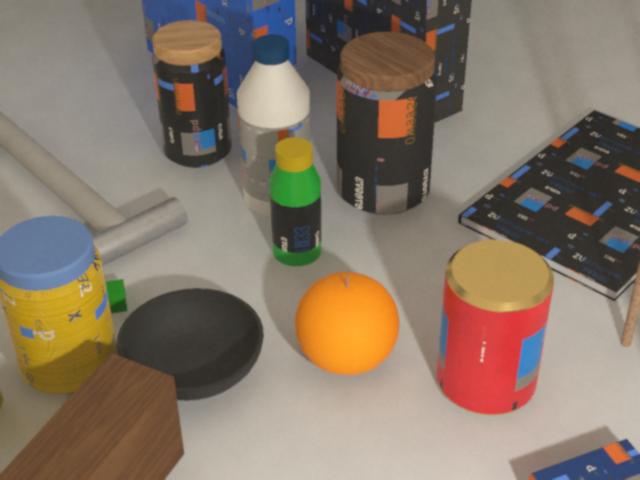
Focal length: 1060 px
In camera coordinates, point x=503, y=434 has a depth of 75.3 centimeters.
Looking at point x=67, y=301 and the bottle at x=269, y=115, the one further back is the bottle at x=269, y=115.
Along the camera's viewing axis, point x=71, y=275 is 72.3 centimeters out.
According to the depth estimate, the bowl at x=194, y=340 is 82.4 centimeters from the camera.
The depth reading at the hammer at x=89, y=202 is 93.1 centimeters.
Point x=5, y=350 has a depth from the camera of 82.3 centimeters.
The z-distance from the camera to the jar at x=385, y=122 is 88.4 centimeters.
